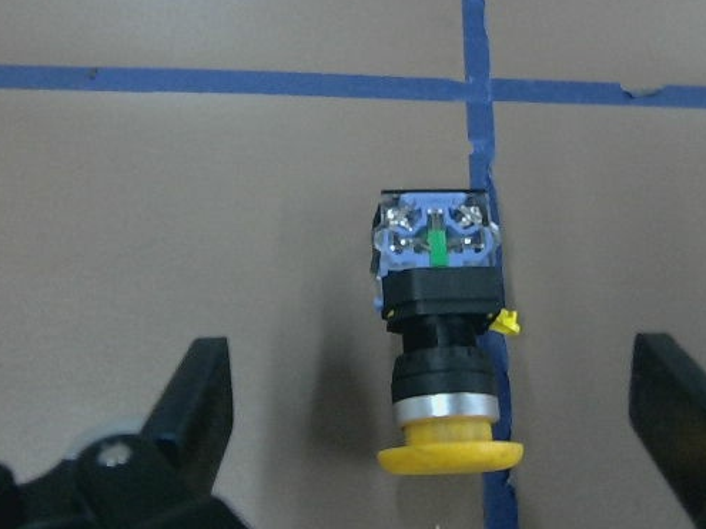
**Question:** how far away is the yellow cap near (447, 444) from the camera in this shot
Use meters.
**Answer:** 0.17 m.

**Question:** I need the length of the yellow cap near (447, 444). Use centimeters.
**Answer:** 3 cm.

